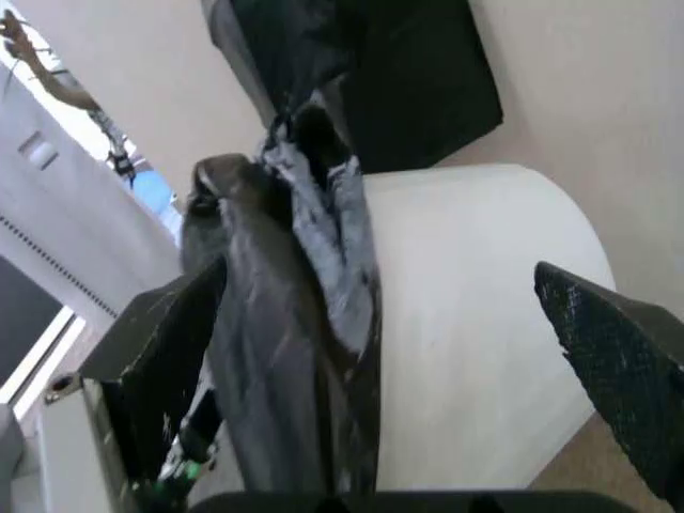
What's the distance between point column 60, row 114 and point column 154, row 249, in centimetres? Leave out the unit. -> 45.9
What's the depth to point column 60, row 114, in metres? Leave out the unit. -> 1.152
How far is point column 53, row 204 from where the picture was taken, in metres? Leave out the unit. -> 1.156
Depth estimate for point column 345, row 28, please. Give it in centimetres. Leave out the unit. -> 34.6
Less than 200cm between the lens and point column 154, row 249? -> Yes
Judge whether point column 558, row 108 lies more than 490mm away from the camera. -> No
